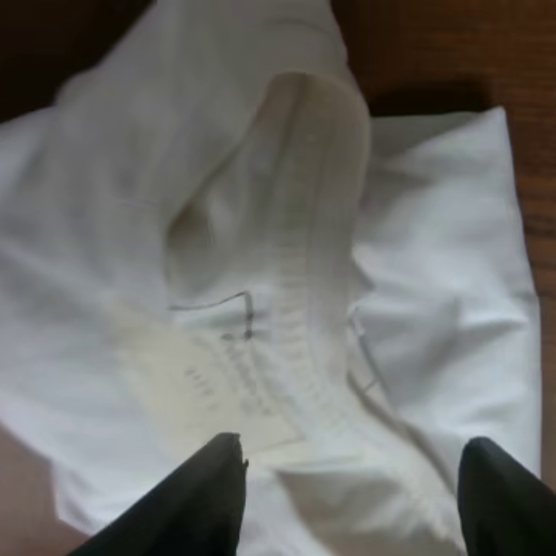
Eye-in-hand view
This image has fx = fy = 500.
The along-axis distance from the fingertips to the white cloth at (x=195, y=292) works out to 2.0 inches.
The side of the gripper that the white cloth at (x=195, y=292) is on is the left.
